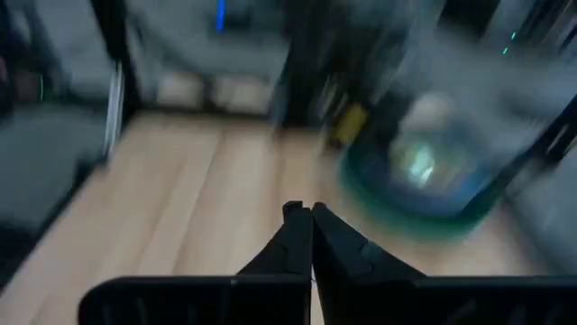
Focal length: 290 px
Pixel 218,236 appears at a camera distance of 17 in.
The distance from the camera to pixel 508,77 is 100 in.
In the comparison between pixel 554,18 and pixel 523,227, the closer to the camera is pixel 523,227.
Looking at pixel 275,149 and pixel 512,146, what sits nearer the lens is pixel 275,149.
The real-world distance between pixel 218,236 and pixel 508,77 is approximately 121 in.
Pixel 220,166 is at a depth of 21 in.
